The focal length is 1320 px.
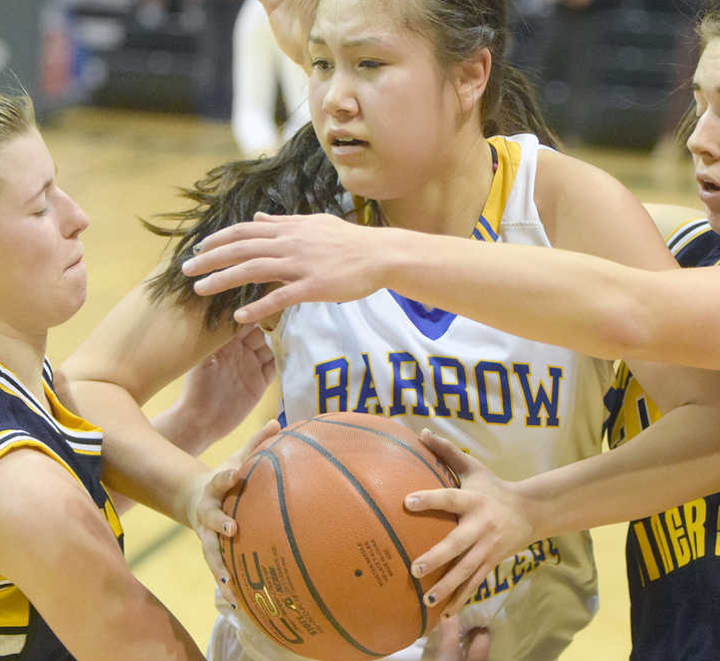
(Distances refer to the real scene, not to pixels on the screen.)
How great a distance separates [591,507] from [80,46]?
1284 cm

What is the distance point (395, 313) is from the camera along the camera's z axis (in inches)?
87.6

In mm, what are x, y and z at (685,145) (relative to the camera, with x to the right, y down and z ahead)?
(592, -336, 2402)

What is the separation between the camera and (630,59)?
13271 mm

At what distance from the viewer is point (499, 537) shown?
1.92 metres

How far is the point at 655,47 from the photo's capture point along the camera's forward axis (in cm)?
1328

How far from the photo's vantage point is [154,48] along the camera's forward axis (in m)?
14.5

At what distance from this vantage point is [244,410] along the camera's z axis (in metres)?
2.73

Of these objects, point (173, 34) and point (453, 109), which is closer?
point (453, 109)

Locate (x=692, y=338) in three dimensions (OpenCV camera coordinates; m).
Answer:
(0.45, 0.01, 1.80)

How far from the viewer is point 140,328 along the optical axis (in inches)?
92.4

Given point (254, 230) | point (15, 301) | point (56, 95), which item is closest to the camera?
point (254, 230)

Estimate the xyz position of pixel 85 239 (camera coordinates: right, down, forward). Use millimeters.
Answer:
(-1837, -612, 8906)

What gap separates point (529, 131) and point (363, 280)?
3.19 ft

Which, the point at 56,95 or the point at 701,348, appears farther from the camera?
the point at 56,95

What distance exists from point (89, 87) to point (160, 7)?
115 centimetres

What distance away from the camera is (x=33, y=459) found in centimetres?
188

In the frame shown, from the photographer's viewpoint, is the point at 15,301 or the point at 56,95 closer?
the point at 15,301

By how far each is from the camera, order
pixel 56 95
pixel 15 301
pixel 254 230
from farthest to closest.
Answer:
pixel 56 95 > pixel 15 301 > pixel 254 230

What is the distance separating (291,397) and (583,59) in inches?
435

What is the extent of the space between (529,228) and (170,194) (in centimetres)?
828

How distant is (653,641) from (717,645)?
0.14 meters

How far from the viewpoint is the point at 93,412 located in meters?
2.30
